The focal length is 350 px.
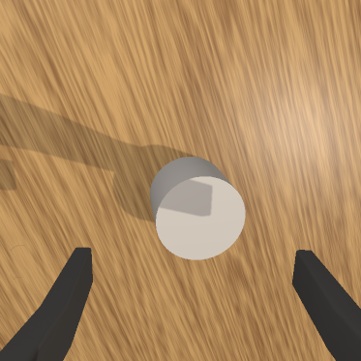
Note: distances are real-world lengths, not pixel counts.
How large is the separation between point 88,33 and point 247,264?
0.158 meters

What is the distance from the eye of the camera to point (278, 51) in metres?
0.173

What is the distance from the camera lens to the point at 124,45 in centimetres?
16.0

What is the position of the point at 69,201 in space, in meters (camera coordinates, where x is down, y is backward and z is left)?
(0.010, -0.182, 0.058)

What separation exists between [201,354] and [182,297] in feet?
0.154

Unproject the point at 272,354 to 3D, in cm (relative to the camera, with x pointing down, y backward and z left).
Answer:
(11.6, -24.5, -6.2)

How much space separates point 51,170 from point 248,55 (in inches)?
4.54

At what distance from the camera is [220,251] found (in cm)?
17.2

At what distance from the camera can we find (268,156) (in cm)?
19.3

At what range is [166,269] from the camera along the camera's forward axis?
20.8cm

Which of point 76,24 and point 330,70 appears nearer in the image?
point 76,24

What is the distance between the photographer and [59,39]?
0.154 m

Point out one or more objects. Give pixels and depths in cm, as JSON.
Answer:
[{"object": "cap", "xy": [195, 208], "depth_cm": 16.1}]

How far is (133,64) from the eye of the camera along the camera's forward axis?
163mm

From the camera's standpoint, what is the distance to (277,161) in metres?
0.195

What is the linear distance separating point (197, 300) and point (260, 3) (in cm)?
17.1
